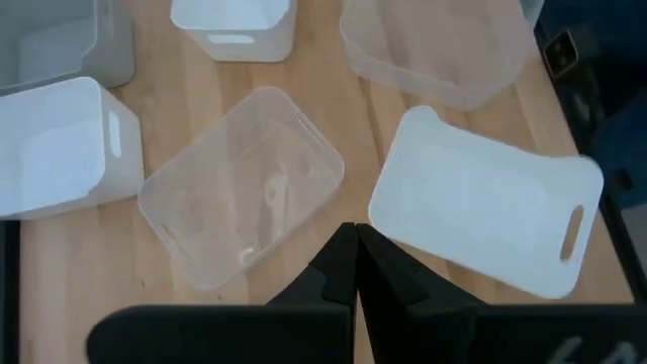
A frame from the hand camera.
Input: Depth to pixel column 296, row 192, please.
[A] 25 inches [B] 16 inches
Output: B
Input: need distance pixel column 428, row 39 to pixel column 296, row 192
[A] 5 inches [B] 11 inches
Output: B
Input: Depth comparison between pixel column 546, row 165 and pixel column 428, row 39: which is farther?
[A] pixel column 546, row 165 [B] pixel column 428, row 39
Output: B
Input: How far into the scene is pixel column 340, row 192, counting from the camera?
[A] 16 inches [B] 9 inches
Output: A
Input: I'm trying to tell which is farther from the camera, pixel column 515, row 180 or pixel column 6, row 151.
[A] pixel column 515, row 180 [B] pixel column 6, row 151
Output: B
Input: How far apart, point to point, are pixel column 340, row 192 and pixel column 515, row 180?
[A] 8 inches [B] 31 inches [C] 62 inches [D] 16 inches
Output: A
